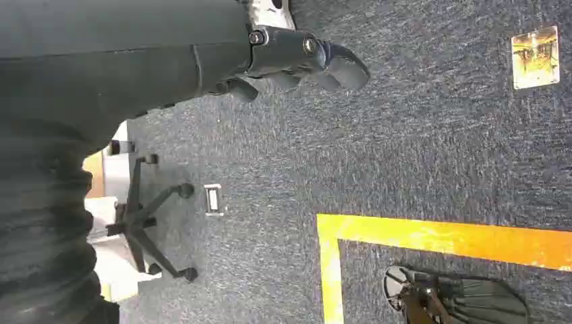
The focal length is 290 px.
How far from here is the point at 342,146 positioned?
0.45 meters

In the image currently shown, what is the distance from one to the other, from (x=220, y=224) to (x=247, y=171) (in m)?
0.15

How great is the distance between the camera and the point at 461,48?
0.35 meters

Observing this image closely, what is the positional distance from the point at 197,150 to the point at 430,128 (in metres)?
0.49

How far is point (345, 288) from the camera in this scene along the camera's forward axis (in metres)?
0.47

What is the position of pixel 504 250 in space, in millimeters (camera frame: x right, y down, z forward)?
(251, 99, 343)

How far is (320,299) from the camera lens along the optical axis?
0.49 m

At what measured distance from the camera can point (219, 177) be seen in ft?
2.04

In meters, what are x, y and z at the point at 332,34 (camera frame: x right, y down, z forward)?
(0.059, -0.201, 0.440)

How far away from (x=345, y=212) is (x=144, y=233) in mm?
547

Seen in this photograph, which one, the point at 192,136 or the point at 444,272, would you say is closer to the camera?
the point at 444,272

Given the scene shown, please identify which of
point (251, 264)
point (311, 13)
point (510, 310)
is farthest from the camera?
point (251, 264)

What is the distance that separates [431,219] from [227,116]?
0.41m

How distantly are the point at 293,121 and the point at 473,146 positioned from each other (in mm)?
269

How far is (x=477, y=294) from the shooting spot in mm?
351

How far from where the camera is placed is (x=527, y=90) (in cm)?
31.8

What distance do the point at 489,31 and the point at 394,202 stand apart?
0.24 metres

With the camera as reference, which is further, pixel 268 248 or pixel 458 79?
pixel 268 248

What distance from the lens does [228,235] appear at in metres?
0.62

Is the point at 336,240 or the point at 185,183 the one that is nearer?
the point at 336,240

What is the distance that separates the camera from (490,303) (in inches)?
13.60

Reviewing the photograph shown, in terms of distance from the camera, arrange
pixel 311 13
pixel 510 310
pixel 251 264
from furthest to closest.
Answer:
pixel 251 264 > pixel 311 13 > pixel 510 310

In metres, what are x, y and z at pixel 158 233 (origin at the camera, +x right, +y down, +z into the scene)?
(-0.367, 0.180, 0.785)
